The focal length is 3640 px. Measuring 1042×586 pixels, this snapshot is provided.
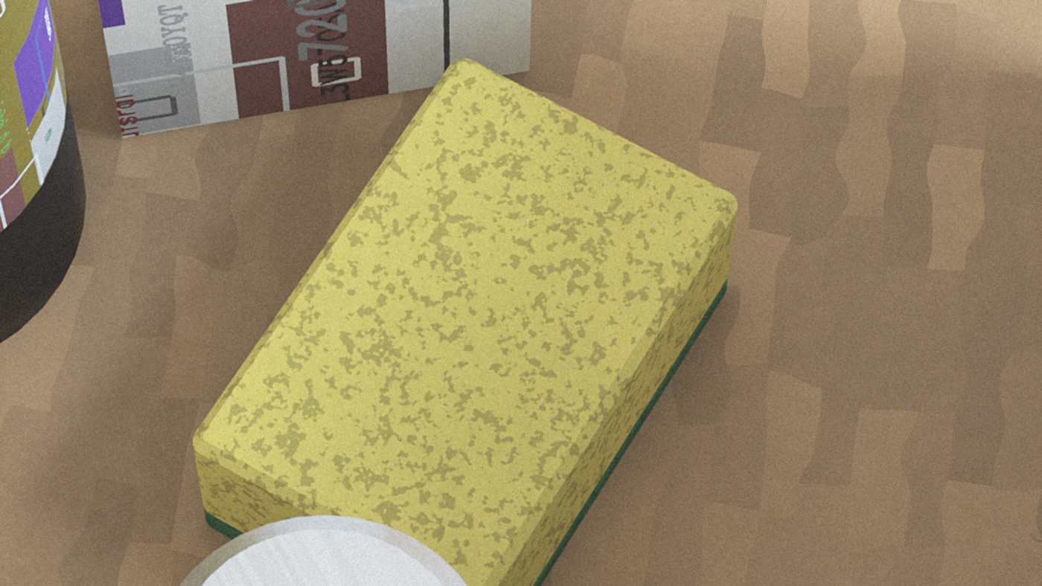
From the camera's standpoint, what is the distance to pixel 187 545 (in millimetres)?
697

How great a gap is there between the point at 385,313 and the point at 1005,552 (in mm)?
128

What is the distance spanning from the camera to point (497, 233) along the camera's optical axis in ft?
2.25

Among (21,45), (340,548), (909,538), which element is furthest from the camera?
(909,538)

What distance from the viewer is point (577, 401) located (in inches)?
26.37

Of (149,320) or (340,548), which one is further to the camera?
(149,320)

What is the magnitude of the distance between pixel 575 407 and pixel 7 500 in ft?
0.38

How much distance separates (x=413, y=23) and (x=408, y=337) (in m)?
0.07

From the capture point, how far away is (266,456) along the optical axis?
66.4 centimetres

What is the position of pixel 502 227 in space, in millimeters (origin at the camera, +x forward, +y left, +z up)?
(686, 4, 12)

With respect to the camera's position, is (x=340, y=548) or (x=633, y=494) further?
(x=633, y=494)

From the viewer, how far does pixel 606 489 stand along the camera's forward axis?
0.70 m

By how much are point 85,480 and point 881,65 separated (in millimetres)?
184

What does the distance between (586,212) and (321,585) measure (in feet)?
0.51

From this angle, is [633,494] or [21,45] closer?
[21,45]

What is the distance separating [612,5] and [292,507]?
146mm

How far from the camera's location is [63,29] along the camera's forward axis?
74.8cm

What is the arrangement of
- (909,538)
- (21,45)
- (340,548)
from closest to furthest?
(340,548)
(21,45)
(909,538)

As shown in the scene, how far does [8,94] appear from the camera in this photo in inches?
25.59

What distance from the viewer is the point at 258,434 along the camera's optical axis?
666mm

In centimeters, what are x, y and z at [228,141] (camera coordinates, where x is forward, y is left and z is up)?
(73.7, 5.9, 3.1)

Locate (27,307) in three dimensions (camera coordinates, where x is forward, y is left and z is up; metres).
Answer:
(0.713, 0.097, -0.003)

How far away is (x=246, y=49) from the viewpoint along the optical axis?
2.345 feet
